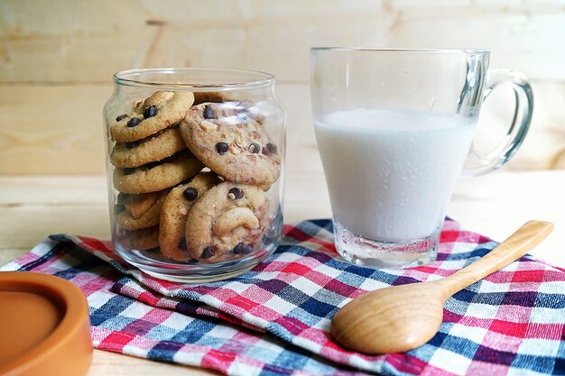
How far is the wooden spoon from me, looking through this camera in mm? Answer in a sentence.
The distance from the camera to the wooden spoon is 421 millimetres.
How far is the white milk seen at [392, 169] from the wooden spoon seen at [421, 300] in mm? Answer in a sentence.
The distance from the white milk seen at [392, 169] to the wooden spoon seen at [421, 300] is 77 millimetres.
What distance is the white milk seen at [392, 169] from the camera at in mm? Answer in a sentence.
The white milk seen at [392, 169] has a depth from the camera of 470 millimetres.
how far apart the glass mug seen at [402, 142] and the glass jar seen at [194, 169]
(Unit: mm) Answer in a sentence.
The actual distance between the glass mug seen at [402, 142] and the glass jar seen at [194, 169] is close to 101 millimetres.
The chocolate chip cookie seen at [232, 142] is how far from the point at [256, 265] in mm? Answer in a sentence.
A straight line from the point at [256, 265] to the chocolate chip cookie seen at [232, 142] would be 74 millimetres long.
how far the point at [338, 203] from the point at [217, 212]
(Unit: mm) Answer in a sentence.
The distance separating the point at [338, 203] and the point at [217, 212] is roughly 82 millimetres.
